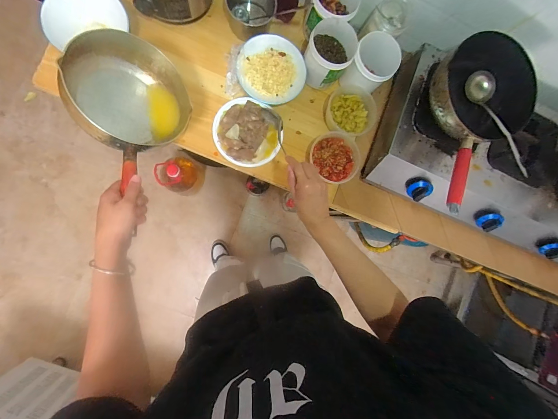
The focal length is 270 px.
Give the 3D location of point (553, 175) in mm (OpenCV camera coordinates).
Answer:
(707, -87, 684)

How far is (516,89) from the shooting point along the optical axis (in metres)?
0.55

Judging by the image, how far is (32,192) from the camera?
123.4 centimetres

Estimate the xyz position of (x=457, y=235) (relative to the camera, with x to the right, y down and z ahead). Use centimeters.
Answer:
(51.0, 7.5, 75.9)

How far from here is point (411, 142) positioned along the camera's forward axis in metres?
0.65

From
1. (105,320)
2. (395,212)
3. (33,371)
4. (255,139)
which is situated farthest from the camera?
(33,371)

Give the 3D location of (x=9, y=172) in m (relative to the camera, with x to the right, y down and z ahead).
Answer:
(-1.242, -0.170, 1.222)

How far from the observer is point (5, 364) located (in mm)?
1192

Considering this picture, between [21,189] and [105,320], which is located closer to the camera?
[105,320]

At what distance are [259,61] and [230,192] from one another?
2.629ft

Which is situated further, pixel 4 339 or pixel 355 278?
pixel 4 339

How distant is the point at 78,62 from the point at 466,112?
79.9 centimetres

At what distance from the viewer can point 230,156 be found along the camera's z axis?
64.2 centimetres

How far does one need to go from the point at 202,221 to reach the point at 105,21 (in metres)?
0.92

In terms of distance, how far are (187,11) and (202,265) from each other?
1076 millimetres

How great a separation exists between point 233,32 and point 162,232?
3.165 feet

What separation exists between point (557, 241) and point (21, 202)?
6.509 feet

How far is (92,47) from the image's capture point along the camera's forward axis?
0.47 metres

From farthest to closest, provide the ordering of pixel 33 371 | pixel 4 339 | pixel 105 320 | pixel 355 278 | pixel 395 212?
1. pixel 4 339
2. pixel 33 371
3. pixel 395 212
4. pixel 355 278
5. pixel 105 320

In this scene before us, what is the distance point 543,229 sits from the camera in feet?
2.35

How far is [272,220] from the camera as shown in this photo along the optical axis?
1462mm

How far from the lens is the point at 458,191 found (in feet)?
1.72

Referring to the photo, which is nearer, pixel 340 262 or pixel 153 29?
pixel 340 262
